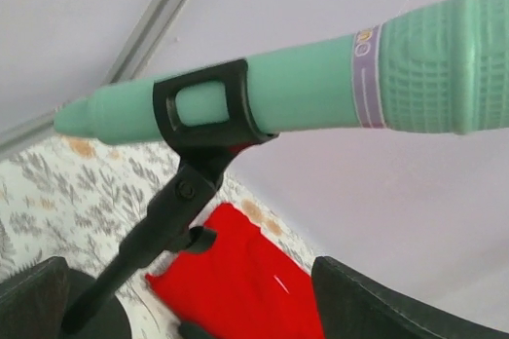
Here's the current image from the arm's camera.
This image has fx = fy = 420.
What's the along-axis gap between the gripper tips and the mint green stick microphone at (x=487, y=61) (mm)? About 26 mm.
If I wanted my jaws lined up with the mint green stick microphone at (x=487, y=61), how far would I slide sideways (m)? Roughly 0.084 m to the right.
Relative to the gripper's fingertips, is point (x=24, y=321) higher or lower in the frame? In the frame, point (x=24, y=321) appears lower than the gripper's fingertips.
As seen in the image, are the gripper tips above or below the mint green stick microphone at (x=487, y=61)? In the image, the gripper tips are below the mint green stick microphone at (x=487, y=61).
